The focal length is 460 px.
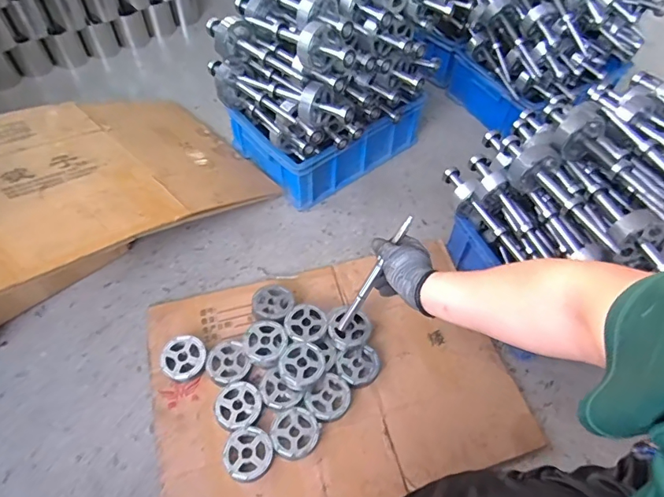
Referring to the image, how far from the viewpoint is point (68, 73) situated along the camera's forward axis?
4.602 ft

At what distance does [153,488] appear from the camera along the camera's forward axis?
75.0 centimetres

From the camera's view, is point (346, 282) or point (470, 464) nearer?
point (470, 464)

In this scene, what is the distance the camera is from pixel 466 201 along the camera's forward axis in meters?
0.841

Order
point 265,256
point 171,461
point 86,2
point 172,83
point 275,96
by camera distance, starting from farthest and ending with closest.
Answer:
point 172,83, point 86,2, point 265,256, point 275,96, point 171,461

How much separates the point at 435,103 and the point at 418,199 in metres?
0.414

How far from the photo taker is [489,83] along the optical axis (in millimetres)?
1181

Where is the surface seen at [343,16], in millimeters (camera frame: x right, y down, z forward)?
(22, -417, 830)

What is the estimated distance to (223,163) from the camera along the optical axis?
1.088 m

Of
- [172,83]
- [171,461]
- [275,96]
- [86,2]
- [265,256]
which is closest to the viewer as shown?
[171,461]

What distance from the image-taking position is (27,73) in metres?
1.344

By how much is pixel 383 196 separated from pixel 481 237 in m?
0.344

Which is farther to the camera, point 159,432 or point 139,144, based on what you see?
point 139,144

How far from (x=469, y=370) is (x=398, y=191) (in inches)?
19.88

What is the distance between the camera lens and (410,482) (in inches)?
29.84

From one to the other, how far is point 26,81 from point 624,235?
1538 millimetres

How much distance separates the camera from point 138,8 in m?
1.406

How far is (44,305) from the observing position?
0.933 meters

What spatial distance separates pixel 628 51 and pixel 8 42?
163.2 cm

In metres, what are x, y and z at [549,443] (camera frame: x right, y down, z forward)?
(0.383, 0.345, 0.796)

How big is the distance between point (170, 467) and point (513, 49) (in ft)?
3.726

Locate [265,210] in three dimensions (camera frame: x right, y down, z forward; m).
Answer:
(-0.156, -0.090, 1.095)

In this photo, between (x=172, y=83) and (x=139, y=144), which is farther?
(x=172, y=83)
